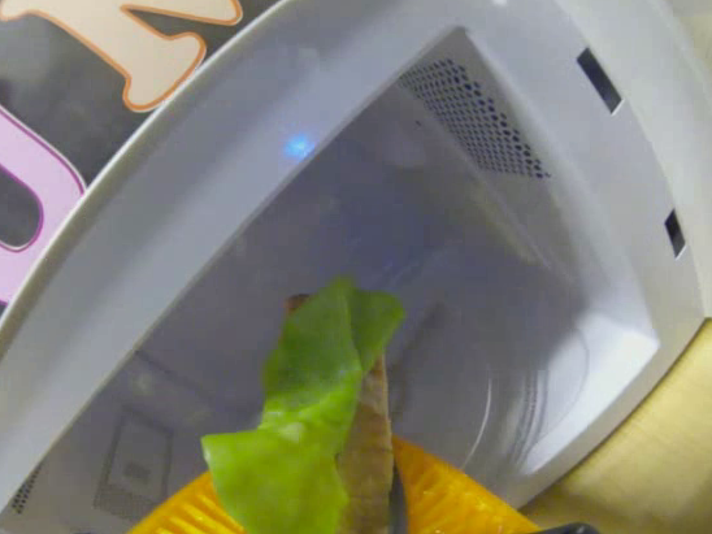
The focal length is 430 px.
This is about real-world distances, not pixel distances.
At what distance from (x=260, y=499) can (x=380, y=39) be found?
0.12m

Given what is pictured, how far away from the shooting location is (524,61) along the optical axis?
0.302 feet

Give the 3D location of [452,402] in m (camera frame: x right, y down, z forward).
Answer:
(0.054, 0.084, 0.211)

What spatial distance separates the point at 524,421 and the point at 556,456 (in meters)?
0.03

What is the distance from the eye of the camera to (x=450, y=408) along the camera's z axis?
0.686 feet

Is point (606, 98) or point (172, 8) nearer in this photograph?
point (606, 98)

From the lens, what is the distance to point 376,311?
0.409 ft

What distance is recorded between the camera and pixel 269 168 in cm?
8.2

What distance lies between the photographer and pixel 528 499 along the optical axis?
0.17m

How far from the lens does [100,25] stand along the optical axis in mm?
323

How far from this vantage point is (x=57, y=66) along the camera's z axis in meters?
0.33

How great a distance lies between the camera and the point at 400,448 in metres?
0.12

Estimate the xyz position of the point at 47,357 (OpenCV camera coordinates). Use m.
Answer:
(-0.074, 0.025, 0.077)

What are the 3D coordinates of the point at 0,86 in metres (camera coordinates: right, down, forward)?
(-0.421, -0.250, 0.307)

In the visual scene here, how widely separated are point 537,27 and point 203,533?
169 mm

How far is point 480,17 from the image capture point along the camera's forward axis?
0.08 meters

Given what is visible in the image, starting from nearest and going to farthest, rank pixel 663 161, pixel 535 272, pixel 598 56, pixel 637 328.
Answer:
pixel 598 56 < pixel 663 161 < pixel 637 328 < pixel 535 272

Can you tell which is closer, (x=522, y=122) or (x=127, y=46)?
(x=522, y=122)

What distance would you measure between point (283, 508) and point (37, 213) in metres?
0.50

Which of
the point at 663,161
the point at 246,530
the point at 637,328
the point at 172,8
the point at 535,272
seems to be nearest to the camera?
the point at 246,530

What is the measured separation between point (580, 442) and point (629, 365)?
48mm

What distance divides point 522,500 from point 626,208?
167mm

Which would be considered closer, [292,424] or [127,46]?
[292,424]
